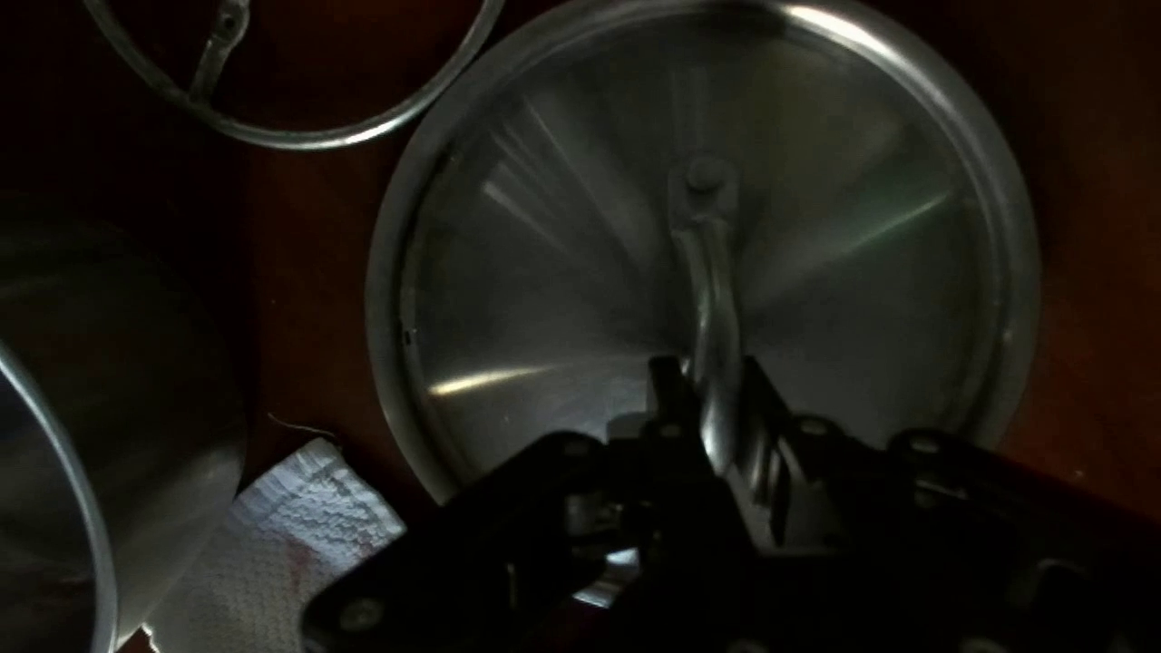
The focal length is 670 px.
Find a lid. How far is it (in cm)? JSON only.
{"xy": [530, 300], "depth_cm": 19.5}
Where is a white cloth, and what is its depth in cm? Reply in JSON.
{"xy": [312, 520], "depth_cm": 22.5}
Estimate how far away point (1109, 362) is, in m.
0.20
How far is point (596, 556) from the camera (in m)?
0.12
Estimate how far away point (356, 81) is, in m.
0.19
